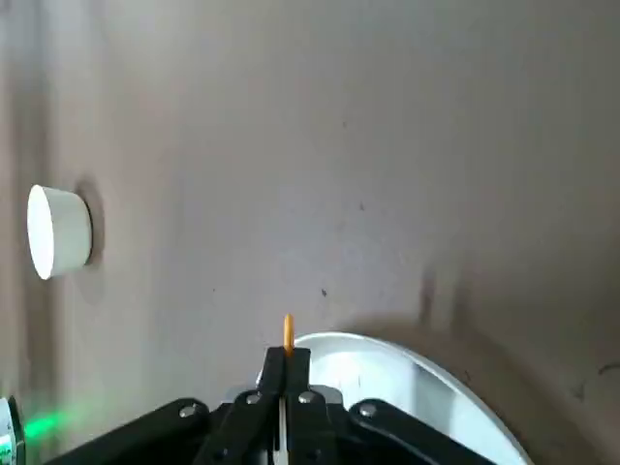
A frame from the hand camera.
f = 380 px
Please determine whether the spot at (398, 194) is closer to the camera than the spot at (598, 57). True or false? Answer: False
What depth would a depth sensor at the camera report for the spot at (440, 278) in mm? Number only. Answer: 173
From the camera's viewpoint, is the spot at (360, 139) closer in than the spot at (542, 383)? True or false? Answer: False
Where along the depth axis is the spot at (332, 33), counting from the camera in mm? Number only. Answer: 204
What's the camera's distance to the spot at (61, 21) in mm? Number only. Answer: 497
